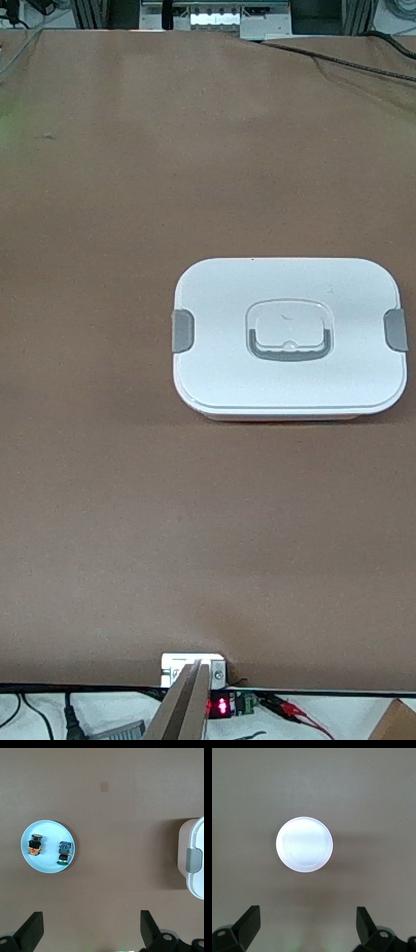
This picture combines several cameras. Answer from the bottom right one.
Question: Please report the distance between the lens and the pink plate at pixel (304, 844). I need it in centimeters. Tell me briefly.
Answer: About 55.0 cm from the camera.

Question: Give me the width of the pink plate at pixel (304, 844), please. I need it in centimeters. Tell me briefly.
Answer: Close to 18.8 cm.

